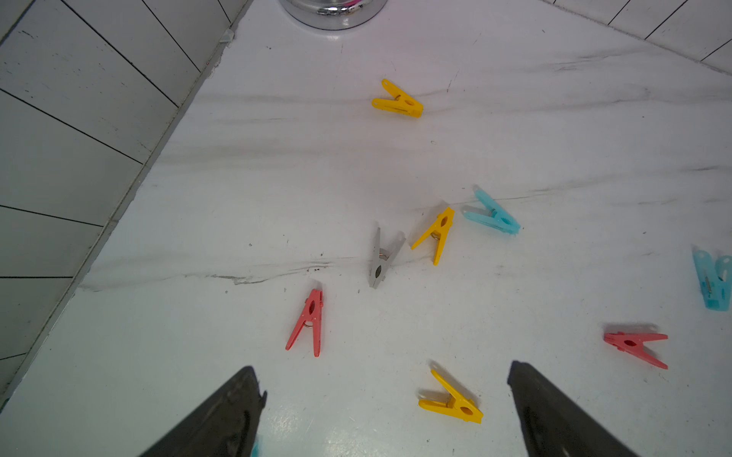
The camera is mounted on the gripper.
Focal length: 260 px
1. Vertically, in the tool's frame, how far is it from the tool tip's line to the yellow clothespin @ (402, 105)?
Up by 2.9 in
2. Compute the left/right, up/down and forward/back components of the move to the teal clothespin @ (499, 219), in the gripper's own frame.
Right by 4.9 in; down by 0.9 in; forward by 6.9 in
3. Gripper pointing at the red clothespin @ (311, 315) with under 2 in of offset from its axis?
Nope
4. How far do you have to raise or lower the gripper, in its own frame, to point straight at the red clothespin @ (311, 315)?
Down by 3.4 in
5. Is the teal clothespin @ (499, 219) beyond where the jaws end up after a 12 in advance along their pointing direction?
Nope
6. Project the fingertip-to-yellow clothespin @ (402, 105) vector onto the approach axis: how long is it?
Roughly 9.7 in
